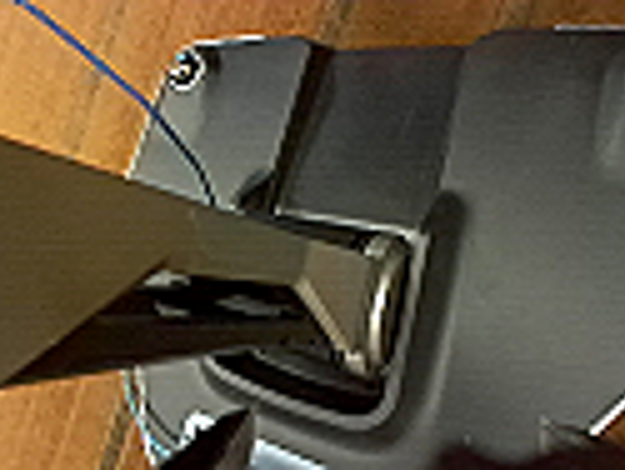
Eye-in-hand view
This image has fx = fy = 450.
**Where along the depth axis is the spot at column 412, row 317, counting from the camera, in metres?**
Roughly 0.374 m.

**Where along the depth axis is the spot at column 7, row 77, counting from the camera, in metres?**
Roughly 1.335 m.

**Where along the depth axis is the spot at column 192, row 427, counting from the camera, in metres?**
Roughly 0.477 m.

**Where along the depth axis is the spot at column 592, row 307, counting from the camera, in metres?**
Roughly 0.353 m.

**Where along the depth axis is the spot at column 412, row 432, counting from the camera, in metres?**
Roughly 0.369 m.

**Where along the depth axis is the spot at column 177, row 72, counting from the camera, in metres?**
Roughly 0.602 m.

